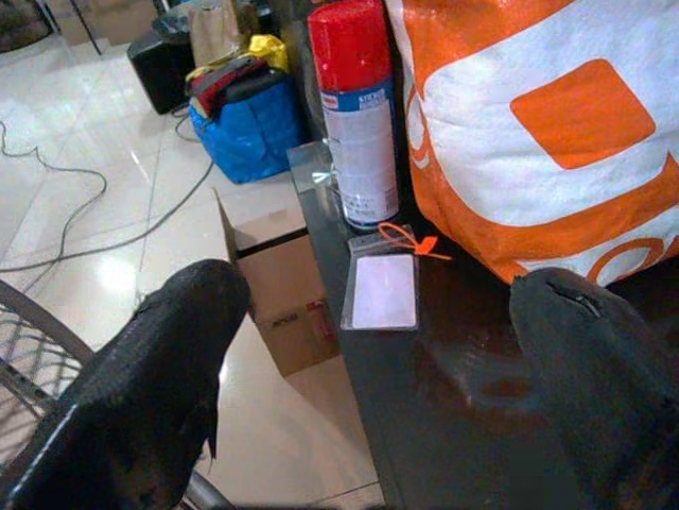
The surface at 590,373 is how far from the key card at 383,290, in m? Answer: Taking depth into account, the key card at 383,290 and the surface at 590,373 are 0.295 meters apart.
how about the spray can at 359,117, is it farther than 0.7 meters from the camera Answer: No
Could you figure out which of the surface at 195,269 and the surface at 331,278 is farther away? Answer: Measured from the camera, the farther of the surface at 195,269 and the surface at 331,278 is the surface at 331,278.
